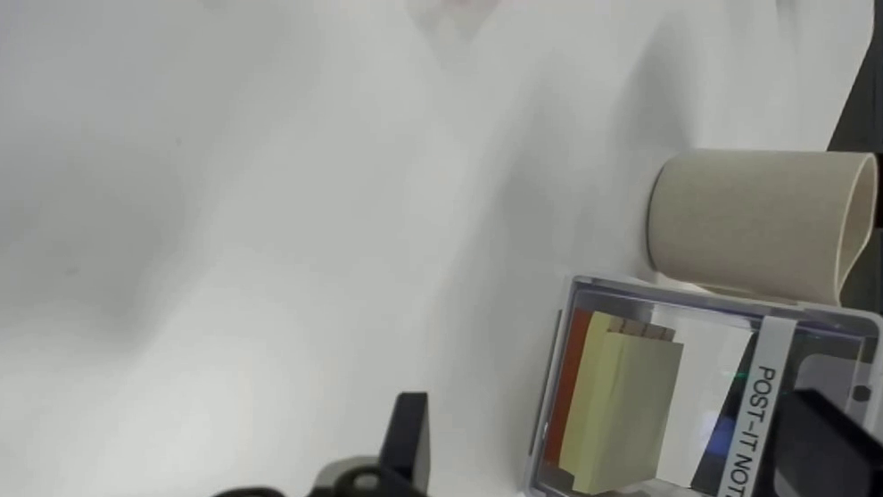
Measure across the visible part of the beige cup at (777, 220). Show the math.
Physical size ≈ 12.7 cm
Endpoints: (650, 206), (870, 231)
Size in pixels = √((870 − 650)² + (231 − 206)²) = 221 px
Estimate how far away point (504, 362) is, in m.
0.293
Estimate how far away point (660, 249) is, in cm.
37.4
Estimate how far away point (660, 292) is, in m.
0.290
